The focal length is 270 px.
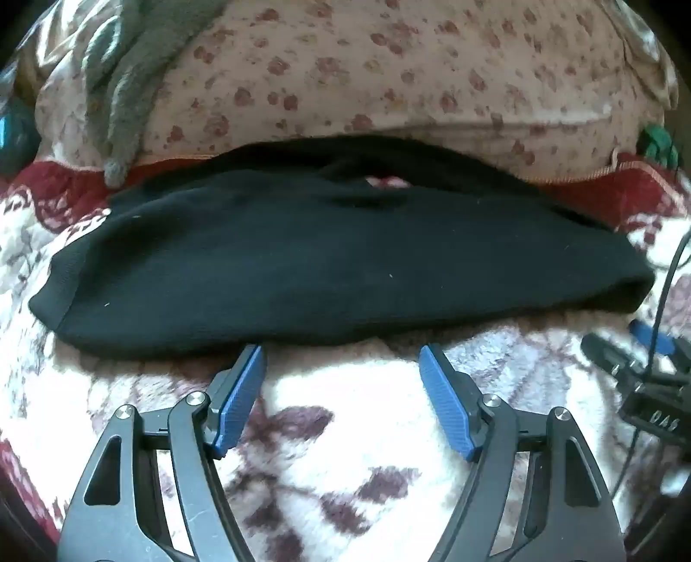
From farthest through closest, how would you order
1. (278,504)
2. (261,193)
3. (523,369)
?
(261,193) > (523,369) > (278,504)

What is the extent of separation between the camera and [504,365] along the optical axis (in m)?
0.107

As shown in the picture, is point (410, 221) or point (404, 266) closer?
point (404, 266)

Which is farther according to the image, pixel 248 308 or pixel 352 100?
pixel 352 100

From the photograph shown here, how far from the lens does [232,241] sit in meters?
0.158

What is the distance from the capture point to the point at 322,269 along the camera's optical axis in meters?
0.142

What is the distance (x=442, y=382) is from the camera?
8.5 centimetres

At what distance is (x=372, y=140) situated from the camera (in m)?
0.261

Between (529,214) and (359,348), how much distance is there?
0.179 meters

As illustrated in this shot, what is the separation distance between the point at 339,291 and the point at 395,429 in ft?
0.234

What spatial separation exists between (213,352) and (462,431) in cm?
11.3

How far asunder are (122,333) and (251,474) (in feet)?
0.327

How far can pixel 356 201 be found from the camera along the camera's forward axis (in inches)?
7.21

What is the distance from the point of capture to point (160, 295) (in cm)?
12.5

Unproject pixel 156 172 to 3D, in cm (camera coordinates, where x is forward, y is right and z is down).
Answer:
(28.1, -25.8, -15.4)

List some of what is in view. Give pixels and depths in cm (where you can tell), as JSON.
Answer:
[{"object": "grey cloth", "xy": [121, 78]}, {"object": "black pants", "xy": [337, 264], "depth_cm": 14.5}, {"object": "floral pink pillow", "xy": [389, 78], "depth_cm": 24.7}]

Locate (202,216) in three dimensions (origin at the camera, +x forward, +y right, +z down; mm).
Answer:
(169, -100, -48)

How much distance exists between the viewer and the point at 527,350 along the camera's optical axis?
0.113 m
